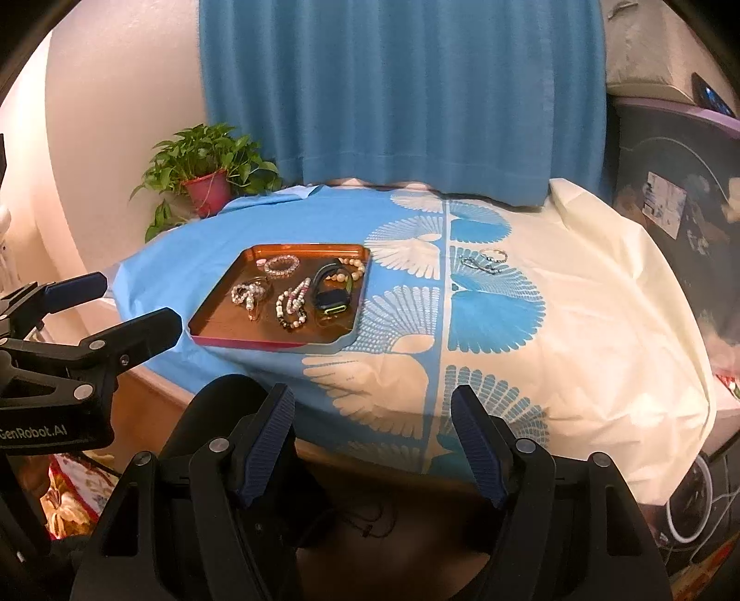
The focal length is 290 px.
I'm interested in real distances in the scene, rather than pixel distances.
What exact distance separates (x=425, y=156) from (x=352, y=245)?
17.69 inches

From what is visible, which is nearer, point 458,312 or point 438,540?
point 458,312

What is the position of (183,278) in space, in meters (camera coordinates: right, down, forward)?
(-0.374, -0.068, 0.476)

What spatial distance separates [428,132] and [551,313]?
61.0cm

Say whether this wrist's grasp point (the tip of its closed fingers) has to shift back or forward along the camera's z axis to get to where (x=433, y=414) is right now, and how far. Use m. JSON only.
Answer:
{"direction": "forward", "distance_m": 0.156}

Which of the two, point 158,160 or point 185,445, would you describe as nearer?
point 185,445

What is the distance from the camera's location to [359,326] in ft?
1.197

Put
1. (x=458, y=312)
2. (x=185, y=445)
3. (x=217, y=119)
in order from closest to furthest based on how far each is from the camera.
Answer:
1. (x=185, y=445)
2. (x=458, y=312)
3. (x=217, y=119)

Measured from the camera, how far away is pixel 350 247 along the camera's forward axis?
0.510m

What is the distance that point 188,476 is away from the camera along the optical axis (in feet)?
0.204

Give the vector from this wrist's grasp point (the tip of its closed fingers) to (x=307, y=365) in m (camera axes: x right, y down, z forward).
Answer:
(-0.075, 0.025, 0.192)

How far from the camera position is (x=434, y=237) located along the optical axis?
0.557m

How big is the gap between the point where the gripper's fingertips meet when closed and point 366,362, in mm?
188

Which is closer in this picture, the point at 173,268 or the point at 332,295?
the point at 332,295

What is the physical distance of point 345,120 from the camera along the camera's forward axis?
2.373ft

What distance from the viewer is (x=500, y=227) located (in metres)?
0.602

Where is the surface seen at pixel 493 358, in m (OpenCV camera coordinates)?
(0.145, 0.054, 0.313)

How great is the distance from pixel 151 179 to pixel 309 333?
73.6cm

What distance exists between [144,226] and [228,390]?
2.340 feet

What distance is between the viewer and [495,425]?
0.086 meters

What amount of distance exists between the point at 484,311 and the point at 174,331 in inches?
14.52

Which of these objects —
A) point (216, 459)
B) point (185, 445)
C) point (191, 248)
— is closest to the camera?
point (216, 459)

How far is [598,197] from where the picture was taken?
563 millimetres

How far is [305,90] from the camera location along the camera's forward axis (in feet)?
2.033

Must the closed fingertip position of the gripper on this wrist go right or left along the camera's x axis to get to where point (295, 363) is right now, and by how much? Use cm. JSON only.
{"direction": "left", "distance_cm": 9.0}

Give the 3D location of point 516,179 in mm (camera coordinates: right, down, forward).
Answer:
(384, -351, 619)

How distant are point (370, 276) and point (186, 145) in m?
0.658
